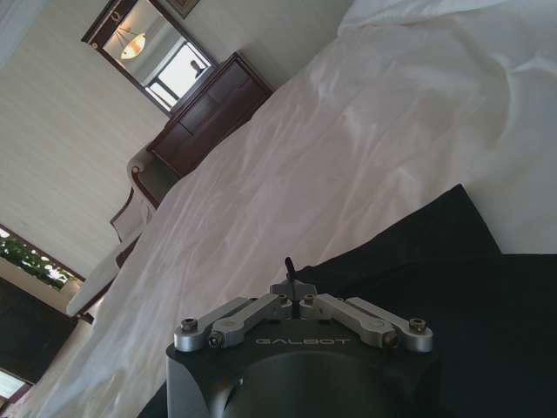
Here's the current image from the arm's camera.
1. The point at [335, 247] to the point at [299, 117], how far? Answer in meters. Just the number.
0.513
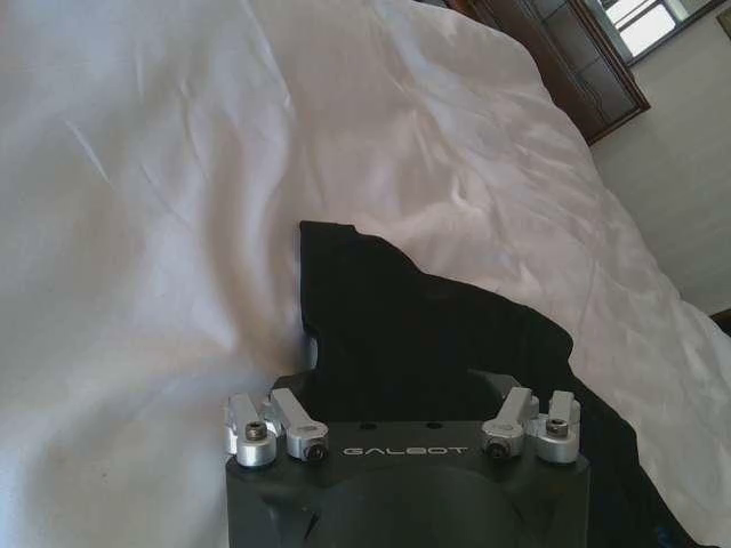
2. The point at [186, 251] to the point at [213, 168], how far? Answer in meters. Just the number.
0.051
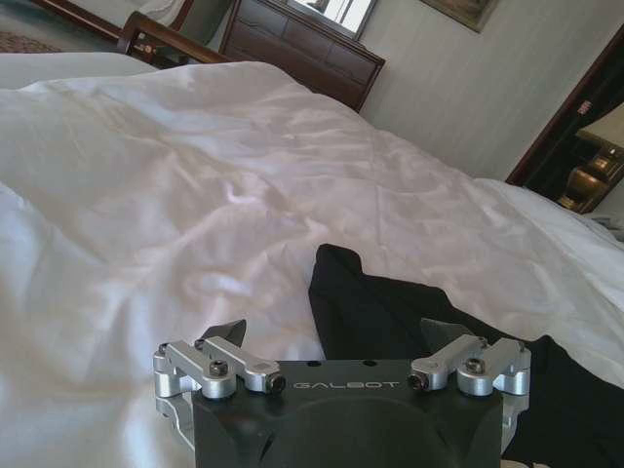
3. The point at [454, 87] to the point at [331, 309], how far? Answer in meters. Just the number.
3.400
